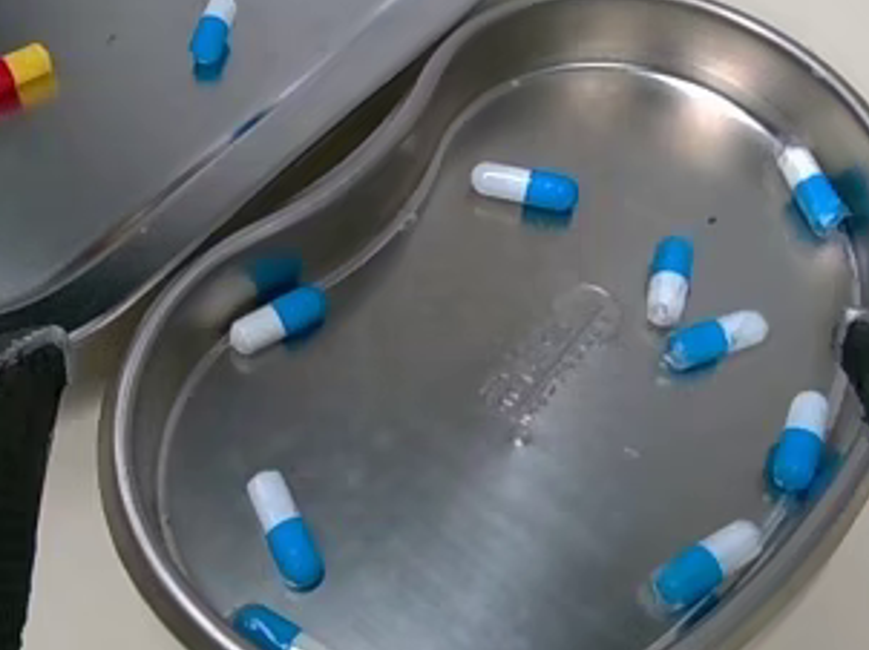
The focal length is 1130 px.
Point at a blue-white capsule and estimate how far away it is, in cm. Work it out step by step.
Location: (300, 309)
Opposite edges: (231, 345), (323, 299)
Span in pixels = sqrt((323 - 231)^2 + (345 - 299)^2) = 103 px
True span: about 2.0 cm
Depth = focal length * true span / span in pixels = 1130 * 2.0 / 103 = 21.9 cm
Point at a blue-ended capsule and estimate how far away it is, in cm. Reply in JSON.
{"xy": [804, 427], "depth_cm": 20.8}
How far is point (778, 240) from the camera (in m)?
0.234
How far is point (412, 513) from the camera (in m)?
0.202
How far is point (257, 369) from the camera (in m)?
0.216
